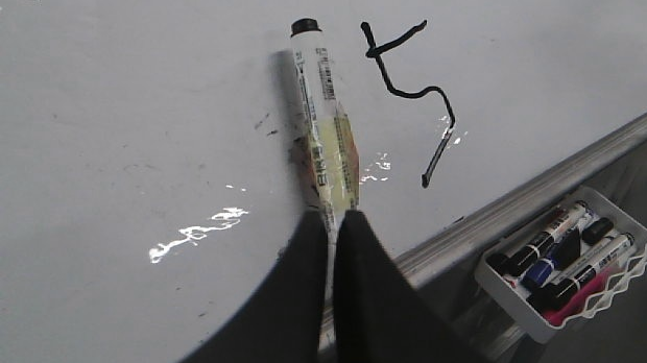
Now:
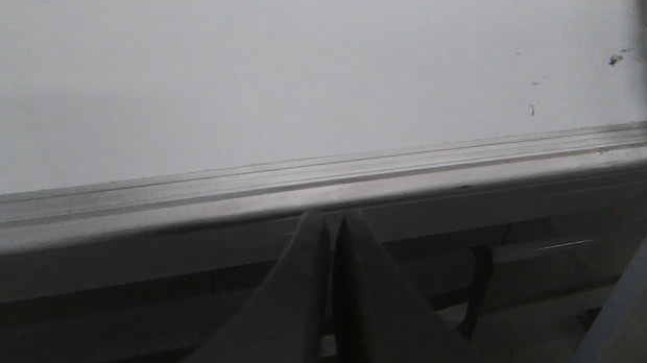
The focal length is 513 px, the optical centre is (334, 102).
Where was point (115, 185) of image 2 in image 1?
out of view
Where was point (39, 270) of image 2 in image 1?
out of view
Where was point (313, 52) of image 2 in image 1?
out of view
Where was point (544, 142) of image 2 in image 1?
out of view
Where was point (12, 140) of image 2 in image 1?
out of view
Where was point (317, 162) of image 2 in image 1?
out of view
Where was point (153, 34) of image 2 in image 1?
out of view
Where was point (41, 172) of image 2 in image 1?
out of view
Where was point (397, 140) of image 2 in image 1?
out of view
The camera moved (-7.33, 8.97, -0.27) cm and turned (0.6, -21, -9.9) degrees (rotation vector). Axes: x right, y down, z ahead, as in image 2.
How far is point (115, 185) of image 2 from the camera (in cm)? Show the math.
In image 1: out of view, so can't triangulate
Depth by eye ≈ 17.5 cm
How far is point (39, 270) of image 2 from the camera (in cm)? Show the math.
In image 1: out of view, so can't triangulate
Depth by eye ≈ 16.5 cm
